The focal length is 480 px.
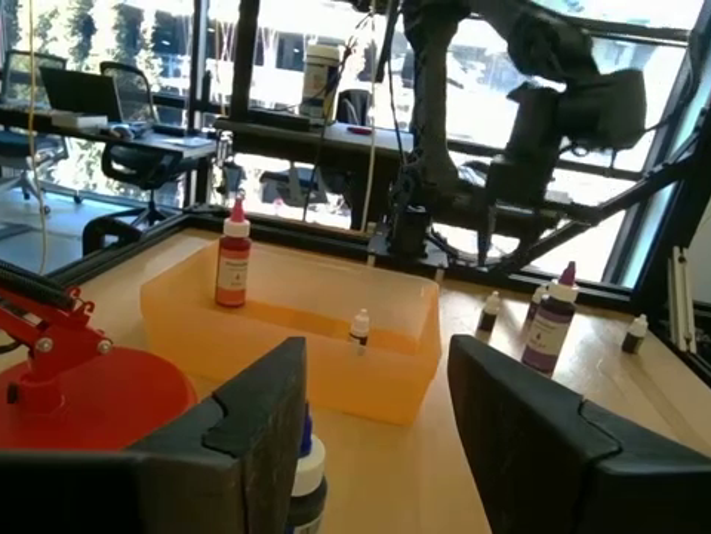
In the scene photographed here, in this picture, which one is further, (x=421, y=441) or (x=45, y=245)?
(x=45, y=245)

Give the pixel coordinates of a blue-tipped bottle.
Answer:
(307, 475)

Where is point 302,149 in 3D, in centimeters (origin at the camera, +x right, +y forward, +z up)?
(-12.3, 110.5, 27.1)

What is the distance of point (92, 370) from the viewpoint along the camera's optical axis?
0.333m

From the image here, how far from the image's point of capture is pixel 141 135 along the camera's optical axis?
199.0 centimetres

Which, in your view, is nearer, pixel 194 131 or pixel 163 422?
pixel 163 422

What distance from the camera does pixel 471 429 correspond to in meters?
0.092

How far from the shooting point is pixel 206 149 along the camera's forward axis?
203.6 centimetres

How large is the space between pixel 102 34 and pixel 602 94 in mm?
3583

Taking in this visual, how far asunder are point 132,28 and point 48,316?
3574mm

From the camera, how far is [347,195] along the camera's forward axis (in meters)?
1.165

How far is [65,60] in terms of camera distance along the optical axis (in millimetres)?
3180

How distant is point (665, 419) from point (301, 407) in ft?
1.714

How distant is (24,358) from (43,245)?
274.9 cm

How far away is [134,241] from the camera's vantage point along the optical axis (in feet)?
2.071

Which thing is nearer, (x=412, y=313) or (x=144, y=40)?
(x=412, y=313)

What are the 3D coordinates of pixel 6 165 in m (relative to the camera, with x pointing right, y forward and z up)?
(-2.329, 3.031, 0.679)

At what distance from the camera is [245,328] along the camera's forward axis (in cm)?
36.8
